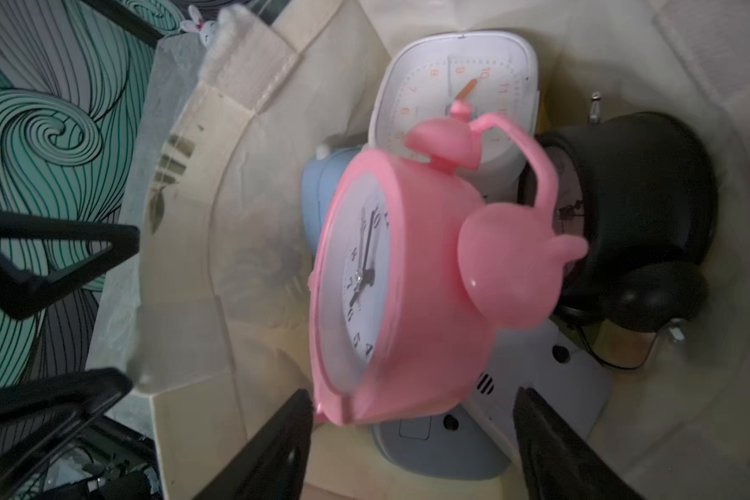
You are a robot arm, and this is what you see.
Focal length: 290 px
<question>Before approaching the white clock located at column 479, row 67, how far must I move horizontally and vertically to be lined up?
1) 0.04 metres to the right, 0.10 metres down
2) 0.04 metres to the left, 0.10 metres down
3) 0.04 metres to the right, 0.10 metres up
4) 0.04 metres to the left, 0.10 metres up</question>
<answer>3) 0.04 metres to the right, 0.10 metres up</answer>
<question>How far should I advance the hand so its fingertips are level with the white clock located at column 479, row 67?
1) 0.13 metres
2) 0.62 metres
3) 0.29 metres</question>
<answer>1) 0.13 metres</answer>
